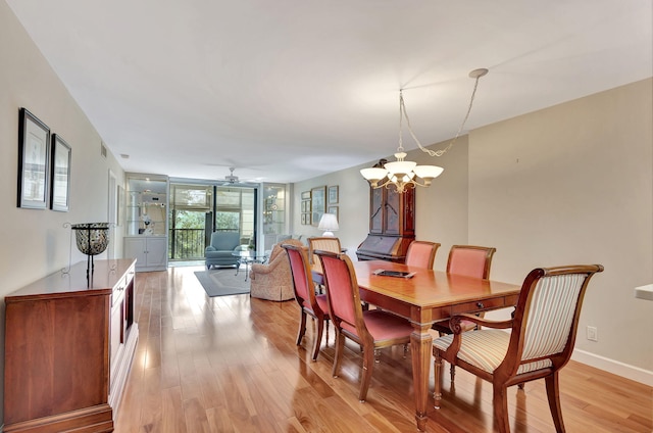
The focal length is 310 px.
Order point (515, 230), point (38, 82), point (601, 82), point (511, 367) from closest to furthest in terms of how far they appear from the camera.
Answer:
point (511, 367), point (38, 82), point (601, 82), point (515, 230)

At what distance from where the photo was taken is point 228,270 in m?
7.34

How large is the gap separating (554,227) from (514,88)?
4.51 feet

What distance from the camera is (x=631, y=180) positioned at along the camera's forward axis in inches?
98.9

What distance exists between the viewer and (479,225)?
12.1 feet

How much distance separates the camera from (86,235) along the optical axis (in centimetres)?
218

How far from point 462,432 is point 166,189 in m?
7.69

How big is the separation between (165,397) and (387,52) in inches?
109

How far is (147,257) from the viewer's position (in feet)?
23.6

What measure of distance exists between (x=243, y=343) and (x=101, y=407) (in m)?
1.39

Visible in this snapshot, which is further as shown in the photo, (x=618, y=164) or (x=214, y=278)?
(x=214, y=278)

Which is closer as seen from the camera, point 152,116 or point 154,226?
point 152,116

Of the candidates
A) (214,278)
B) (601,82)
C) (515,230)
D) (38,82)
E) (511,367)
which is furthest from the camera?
(214,278)

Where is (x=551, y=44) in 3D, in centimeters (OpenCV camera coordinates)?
(140, -107, 196)

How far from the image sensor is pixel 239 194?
30.6 feet

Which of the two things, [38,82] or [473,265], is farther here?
[473,265]

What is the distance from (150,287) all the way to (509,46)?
605cm

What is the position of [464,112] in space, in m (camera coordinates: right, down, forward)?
(1.39, -1.04, 3.16)

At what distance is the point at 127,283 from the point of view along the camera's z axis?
2.61 meters

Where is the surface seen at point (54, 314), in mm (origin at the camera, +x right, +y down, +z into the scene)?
(-1495, 536, 1723)

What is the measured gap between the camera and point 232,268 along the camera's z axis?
7.61m

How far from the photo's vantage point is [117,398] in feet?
6.70

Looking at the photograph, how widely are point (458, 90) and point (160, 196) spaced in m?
7.12
